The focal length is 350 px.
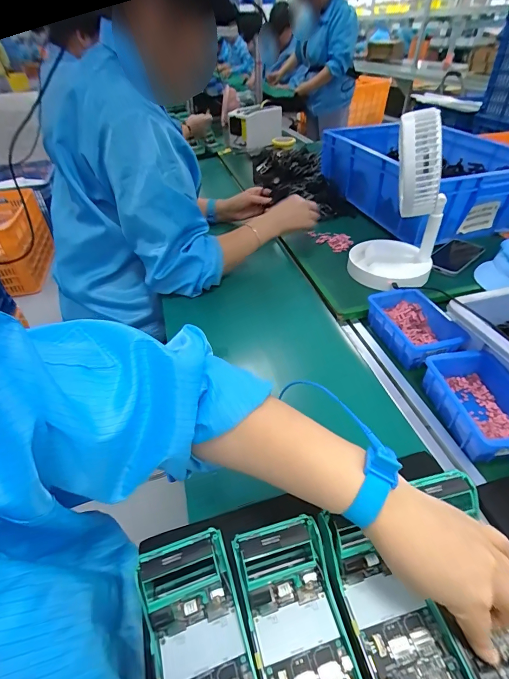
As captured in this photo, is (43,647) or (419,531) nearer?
(43,647)

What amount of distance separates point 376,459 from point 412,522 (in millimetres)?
50

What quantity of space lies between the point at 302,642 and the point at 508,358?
0.394 m

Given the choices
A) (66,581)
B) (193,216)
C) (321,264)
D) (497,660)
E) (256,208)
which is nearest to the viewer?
(66,581)

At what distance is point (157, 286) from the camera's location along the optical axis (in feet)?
2.177

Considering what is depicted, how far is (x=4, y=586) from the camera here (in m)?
0.168

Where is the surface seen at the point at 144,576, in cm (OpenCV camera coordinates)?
(-8.9, 19.2, 28.1)

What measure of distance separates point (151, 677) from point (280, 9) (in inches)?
80.59

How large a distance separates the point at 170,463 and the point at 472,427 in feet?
1.159

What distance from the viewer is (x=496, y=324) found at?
1.823 ft

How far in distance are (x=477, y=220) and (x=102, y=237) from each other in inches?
30.21

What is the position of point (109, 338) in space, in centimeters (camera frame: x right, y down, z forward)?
(-11.3, -0.1, 27.1)

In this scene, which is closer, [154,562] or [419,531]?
[419,531]

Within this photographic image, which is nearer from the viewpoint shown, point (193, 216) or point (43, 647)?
point (43, 647)

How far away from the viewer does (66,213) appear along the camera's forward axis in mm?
717

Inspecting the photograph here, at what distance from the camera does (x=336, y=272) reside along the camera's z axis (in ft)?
2.477

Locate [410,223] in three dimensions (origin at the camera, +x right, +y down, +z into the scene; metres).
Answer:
(0.315, -0.234, 0.702)

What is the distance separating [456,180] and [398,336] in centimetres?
34.6

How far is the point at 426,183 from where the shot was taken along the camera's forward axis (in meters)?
0.513

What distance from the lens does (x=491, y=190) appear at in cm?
67.8

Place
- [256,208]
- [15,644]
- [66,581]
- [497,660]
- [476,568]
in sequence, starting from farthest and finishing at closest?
[256,208]
[497,660]
[476,568]
[66,581]
[15,644]

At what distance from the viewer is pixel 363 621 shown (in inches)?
11.66

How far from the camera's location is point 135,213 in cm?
59.9
